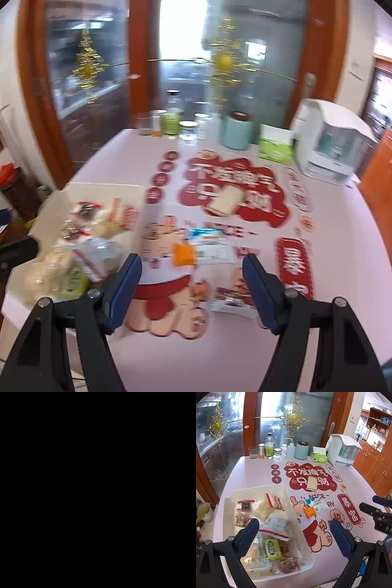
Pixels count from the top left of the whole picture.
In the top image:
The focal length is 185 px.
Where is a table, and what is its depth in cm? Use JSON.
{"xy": [342, 241], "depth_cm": 40.7}
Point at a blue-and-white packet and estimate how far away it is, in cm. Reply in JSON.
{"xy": [210, 244], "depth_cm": 37.4}
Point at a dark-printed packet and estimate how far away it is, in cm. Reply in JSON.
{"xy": [233, 296], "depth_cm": 30.7}
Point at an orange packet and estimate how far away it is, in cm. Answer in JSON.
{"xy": [183, 255], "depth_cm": 35.6}
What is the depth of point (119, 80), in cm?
64.2
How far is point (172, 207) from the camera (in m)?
0.463
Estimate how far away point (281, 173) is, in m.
0.594
